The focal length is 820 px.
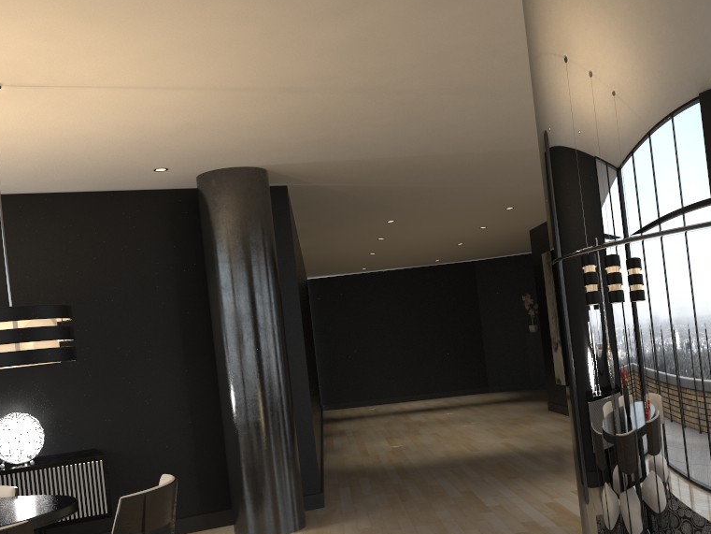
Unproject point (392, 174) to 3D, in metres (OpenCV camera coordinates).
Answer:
(0.31, -0.78, 7.14)

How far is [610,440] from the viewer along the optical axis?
5.04ft

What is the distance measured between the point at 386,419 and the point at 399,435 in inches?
94.9

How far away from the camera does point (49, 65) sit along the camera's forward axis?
146 inches

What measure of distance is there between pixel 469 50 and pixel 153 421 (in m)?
3.74

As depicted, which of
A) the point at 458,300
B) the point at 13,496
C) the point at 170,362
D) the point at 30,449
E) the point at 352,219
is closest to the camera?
the point at 13,496

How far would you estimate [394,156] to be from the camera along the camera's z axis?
6451 millimetres

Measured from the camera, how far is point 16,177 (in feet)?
18.5

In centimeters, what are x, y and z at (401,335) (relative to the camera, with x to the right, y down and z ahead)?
(94, 141, 1696)

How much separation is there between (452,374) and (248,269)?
11.4 metres

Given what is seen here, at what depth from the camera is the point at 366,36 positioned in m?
3.87

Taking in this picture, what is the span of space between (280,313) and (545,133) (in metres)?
4.64

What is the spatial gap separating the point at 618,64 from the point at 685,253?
35 cm

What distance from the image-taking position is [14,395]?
592 cm

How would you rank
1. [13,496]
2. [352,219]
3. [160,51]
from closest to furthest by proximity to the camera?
1. [160,51]
2. [13,496]
3. [352,219]

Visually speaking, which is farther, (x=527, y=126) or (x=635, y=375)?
(x=527, y=126)

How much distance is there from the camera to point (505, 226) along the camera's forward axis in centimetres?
1190

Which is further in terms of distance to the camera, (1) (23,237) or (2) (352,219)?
(2) (352,219)

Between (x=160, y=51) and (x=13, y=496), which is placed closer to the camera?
(x=160, y=51)

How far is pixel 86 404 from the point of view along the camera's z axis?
20.1 feet

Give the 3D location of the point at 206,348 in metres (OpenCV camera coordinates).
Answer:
(-1.20, 0.65, 6.57)

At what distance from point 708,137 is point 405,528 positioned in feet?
16.0

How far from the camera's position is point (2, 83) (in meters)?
3.86
